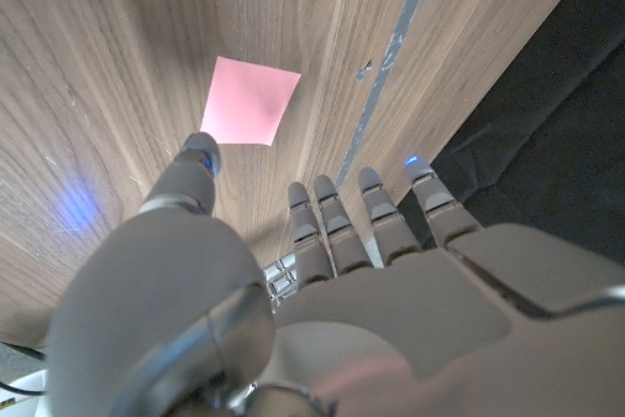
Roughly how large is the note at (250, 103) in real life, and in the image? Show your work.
Physical size ≈ 7.3 cm
Opposite edges: (241, 143), (259, 64)
Apparent size = √((259 - 241)² + (143 - 64)²) = 81 px
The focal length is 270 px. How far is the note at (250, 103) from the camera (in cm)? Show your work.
Distance = focal length × physical size / apparent size = 270 × 7.3 / 81 = 24.3 cm
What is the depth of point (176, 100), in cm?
20.4
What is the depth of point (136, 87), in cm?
18.4
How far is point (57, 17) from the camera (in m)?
0.140
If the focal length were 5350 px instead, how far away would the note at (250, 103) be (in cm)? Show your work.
Distance = focal length × physical size / apparent size = 5350 × 7.3 / 81 = 482.2 cm
